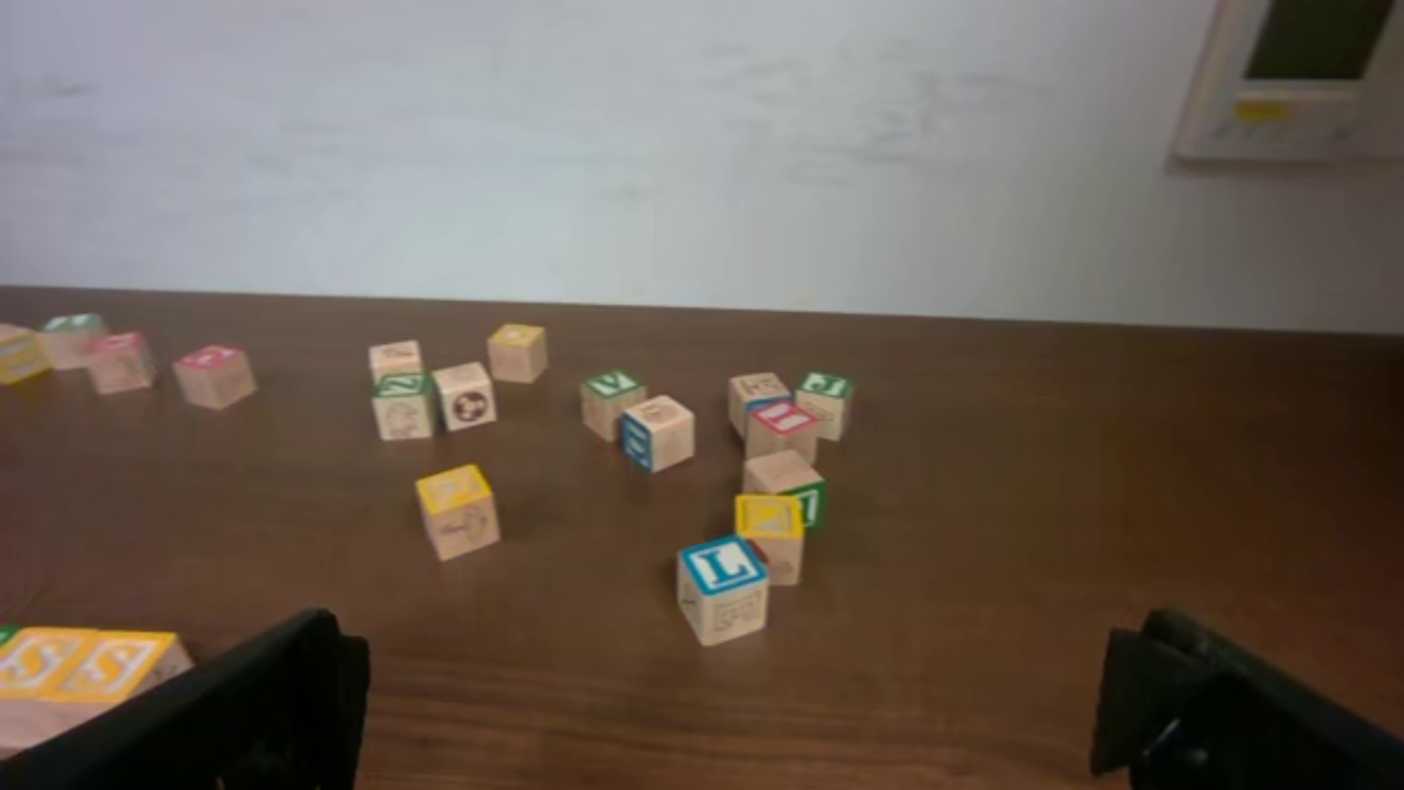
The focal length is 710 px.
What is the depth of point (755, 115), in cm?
54.5
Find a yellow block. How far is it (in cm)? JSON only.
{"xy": [455, 486], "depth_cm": 35.1}
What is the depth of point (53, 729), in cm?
25.4
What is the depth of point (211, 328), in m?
0.575
